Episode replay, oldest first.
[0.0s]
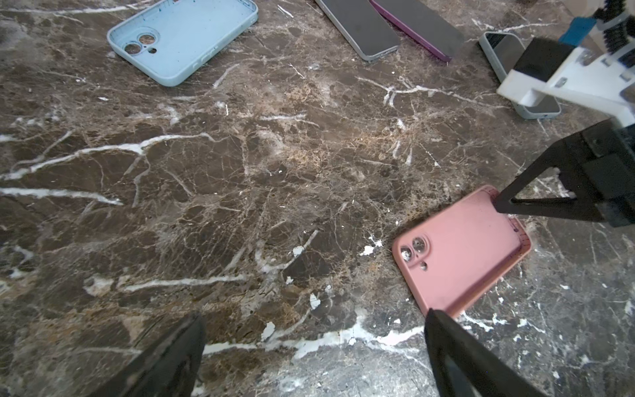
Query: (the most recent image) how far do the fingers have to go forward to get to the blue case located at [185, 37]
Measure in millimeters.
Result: 221 millimetres
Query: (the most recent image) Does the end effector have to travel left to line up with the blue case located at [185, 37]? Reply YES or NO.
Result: YES
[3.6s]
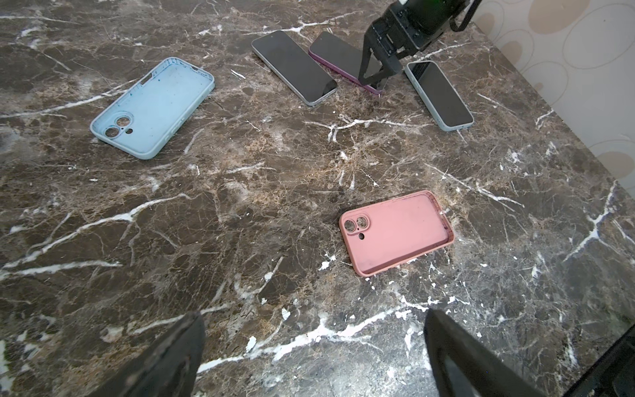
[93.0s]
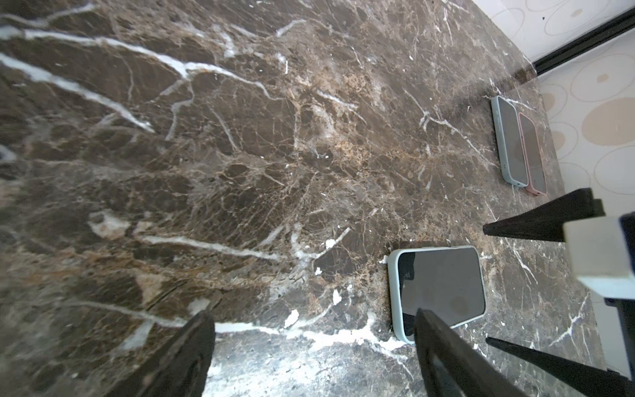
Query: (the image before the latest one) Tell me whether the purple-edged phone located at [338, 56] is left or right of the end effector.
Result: right
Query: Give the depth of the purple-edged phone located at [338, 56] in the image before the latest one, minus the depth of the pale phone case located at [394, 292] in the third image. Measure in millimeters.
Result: 196 millimetres
